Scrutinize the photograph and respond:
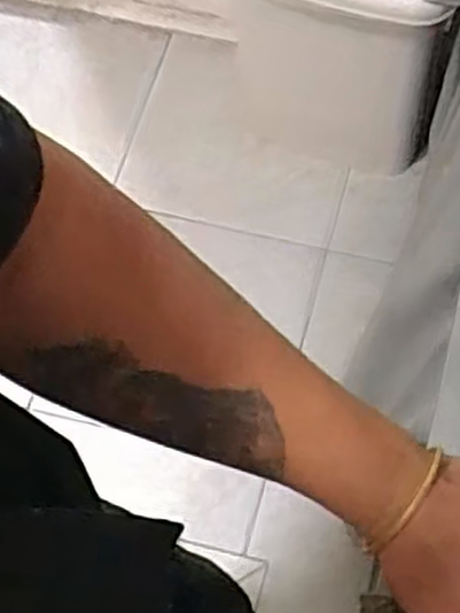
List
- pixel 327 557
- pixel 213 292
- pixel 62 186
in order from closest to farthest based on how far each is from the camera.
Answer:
1. pixel 62 186
2. pixel 213 292
3. pixel 327 557

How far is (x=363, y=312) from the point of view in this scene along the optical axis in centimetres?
145.4

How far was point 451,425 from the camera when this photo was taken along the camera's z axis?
48.7 centimetres

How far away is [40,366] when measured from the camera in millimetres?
374

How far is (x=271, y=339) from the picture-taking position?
0.414 meters

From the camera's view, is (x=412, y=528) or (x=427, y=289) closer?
(x=412, y=528)

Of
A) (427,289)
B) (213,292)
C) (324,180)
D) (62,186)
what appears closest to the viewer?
(62,186)

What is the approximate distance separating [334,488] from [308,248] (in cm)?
107.9

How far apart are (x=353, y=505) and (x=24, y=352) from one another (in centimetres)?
17.2

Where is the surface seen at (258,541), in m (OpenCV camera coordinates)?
(0.042, 0.346, 1.242)

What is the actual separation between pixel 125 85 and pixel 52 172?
4.396 feet

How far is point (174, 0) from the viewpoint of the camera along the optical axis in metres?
1.577

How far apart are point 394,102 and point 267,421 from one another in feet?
3.703

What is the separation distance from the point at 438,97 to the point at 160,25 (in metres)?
0.563

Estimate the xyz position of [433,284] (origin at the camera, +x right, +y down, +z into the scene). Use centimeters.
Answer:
(18.9, -2.1, 78.5)

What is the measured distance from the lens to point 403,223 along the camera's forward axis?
56.04 inches

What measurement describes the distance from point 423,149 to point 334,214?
7.32 inches

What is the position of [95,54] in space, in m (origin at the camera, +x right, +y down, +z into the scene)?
(-0.240, -0.457, 1.651)

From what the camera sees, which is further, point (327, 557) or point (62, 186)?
point (327, 557)

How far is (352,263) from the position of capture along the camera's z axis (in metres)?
1.453

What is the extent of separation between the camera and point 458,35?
1194 mm

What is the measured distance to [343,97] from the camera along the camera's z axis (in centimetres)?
147.6

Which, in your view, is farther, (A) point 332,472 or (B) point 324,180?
(B) point 324,180
